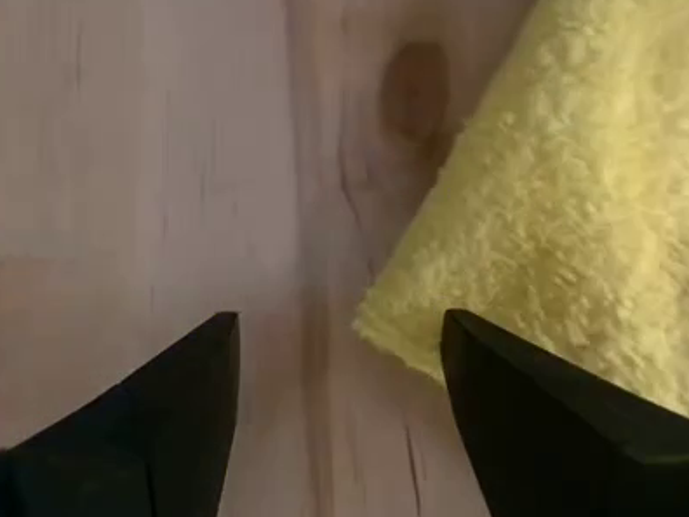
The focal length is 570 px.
1. By how much, and which way, is the yellow microfiber towel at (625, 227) off to the side of the gripper (cm)?
right: 5.3
2. Please tell me the depth of the yellow microfiber towel as seen from the camera. [cm] Leave out the unit.
10.7
